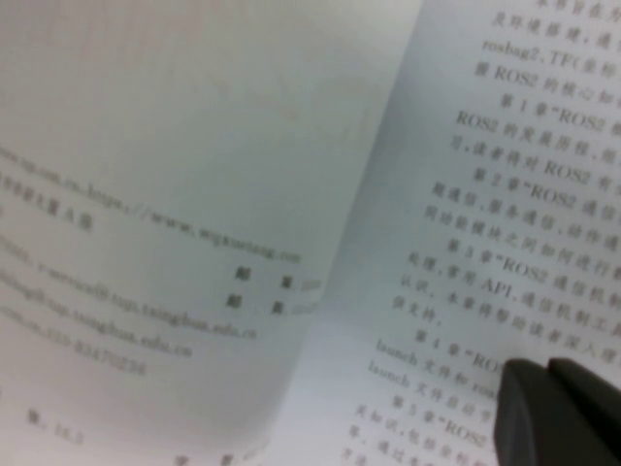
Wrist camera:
line length the spot at pixel column 421, row 224 to the spot at pixel column 407, row 230 (centimeters): 0.4
the spot at pixel column 407, row 230 observed depth (centimeters): 14.4
the spot at pixel column 571, row 332 z distance from camera (centimeters): 13.2
the spot at pixel column 421, row 224 distance from lens (centimeters): 14.3
the spot at pixel column 509, row 73 camera range (centimeters): 13.7
distance camera to the spot at pixel column 486, row 203 (centimeters): 13.8
camera range to the spot at pixel column 597, row 185 (centimeters): 13.1
